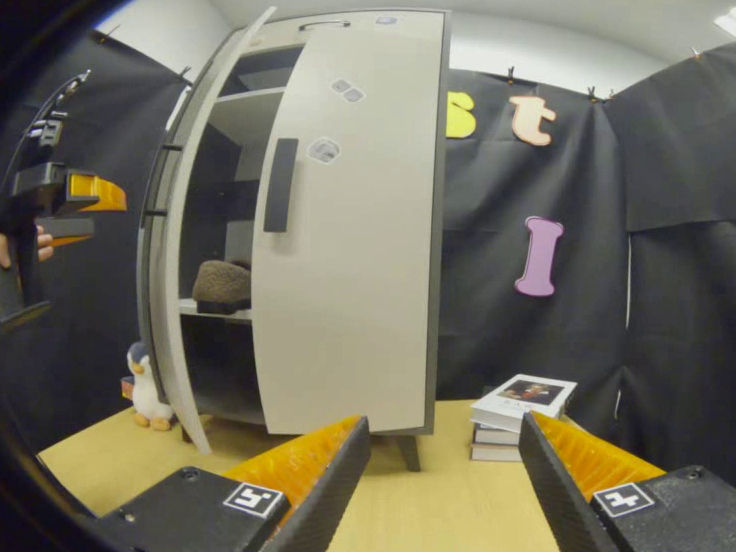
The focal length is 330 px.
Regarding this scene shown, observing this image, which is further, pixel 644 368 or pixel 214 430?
pixel 644 368

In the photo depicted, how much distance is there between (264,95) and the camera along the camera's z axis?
522 mm

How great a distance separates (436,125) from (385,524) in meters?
0.71

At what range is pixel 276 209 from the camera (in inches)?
16.72

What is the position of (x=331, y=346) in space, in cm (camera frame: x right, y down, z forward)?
(-5.5, 11.3, 45.1)

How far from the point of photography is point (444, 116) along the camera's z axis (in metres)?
0.48

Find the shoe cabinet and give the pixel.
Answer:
(358, 21)

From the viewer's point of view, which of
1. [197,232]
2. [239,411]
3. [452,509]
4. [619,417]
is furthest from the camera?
[619,417]

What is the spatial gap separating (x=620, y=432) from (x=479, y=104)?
1.51 meters

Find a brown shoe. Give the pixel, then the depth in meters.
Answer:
(222, 282), 0.439 meters

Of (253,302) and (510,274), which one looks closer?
(253,302)

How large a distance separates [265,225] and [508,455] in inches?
24.18

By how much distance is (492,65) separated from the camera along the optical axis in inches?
39.59

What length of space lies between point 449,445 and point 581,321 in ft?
2.25

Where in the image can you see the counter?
(439, 546)

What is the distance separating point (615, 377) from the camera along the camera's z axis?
845 mm

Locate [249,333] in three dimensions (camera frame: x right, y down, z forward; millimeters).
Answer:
(-316, 161, 786)

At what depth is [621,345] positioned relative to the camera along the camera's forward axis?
850 mm

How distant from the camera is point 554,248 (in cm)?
91.8

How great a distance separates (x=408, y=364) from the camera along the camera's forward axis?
1.506ft
